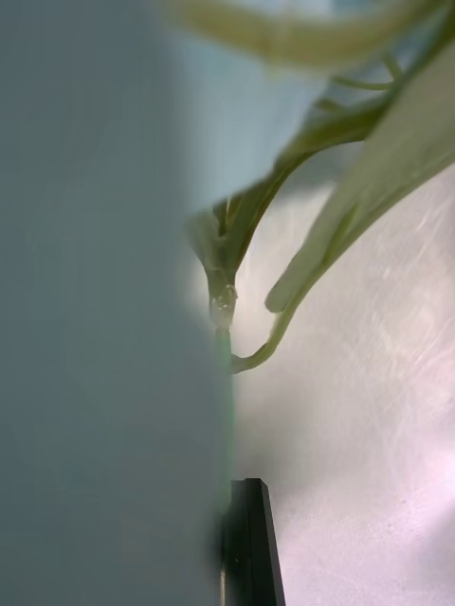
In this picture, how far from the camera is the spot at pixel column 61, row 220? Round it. The camera is 9 centimetres from the spot at pixel column 61, row 220.
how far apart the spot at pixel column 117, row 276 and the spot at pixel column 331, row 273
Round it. I get 6 centimetres.
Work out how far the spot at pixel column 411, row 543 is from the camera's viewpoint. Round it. Approximately 12 centimetres.
